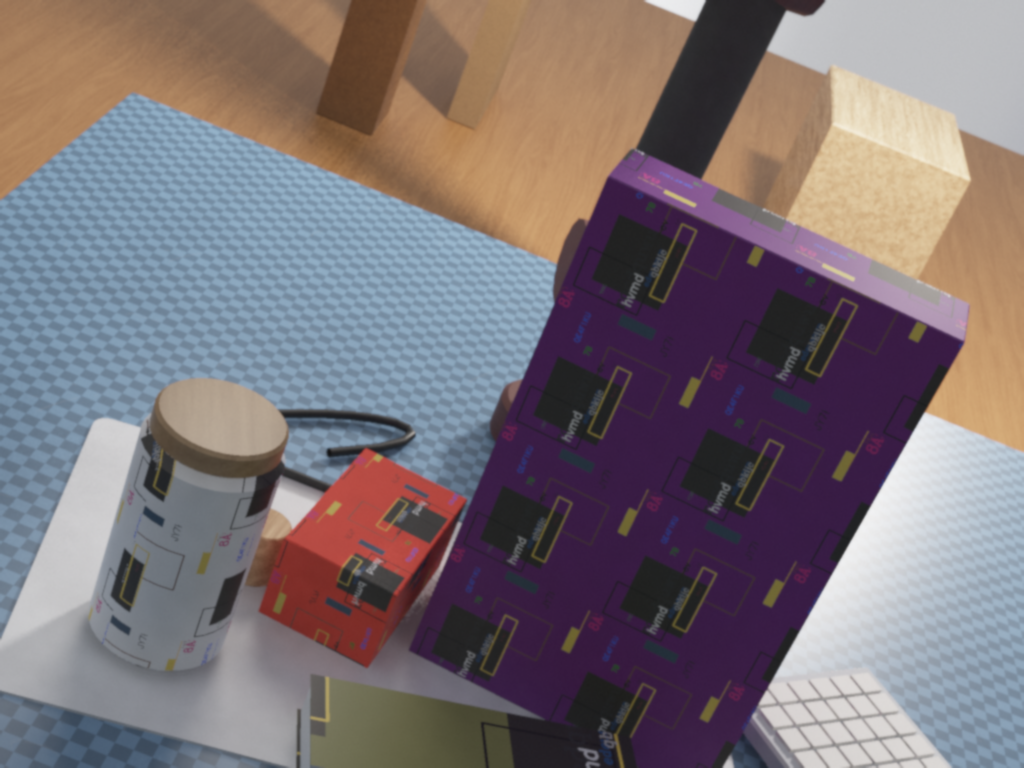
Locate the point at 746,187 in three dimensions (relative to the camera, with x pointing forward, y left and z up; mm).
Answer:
(4196, -594, 498)

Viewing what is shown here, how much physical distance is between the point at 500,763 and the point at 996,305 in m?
3.46

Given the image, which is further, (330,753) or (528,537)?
(528,537)

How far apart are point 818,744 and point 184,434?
45.0cm

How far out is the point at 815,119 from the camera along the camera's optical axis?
12.530 feet

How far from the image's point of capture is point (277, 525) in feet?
3.24

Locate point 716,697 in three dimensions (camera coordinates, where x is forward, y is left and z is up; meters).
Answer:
(0.941, -0.116, -0.178)

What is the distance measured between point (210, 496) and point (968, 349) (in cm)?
320.5

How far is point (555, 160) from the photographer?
12.776ft

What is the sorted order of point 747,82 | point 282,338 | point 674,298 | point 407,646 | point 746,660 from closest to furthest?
point 674,298, point 746,660, point 407,646, point 747,82, point 282,338

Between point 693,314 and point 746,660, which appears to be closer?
point 693,314

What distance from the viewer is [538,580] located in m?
0.94

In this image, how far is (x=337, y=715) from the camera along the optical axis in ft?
2.90

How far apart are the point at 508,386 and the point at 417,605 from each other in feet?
0.83

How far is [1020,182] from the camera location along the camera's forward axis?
16.693 feet

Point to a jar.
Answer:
[188, 523]

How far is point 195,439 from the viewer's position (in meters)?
0.83

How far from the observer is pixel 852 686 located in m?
1.09
